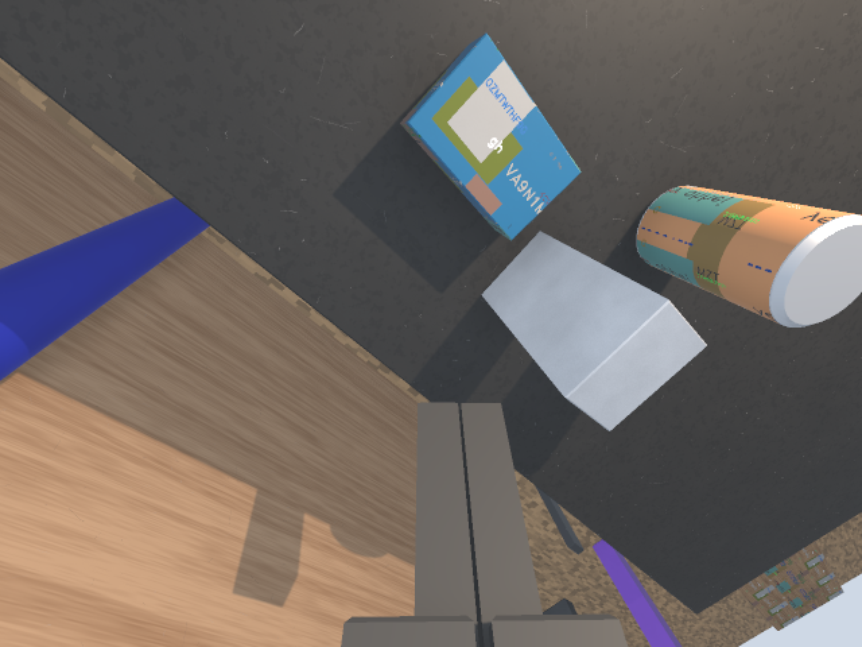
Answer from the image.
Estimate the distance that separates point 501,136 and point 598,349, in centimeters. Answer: 13.5 cm
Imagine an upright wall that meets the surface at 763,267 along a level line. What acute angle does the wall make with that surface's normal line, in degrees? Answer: 90°
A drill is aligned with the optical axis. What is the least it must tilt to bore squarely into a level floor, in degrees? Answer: 29°
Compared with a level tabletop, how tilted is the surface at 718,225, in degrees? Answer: 90°
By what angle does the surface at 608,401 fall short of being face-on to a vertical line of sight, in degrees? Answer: 0°
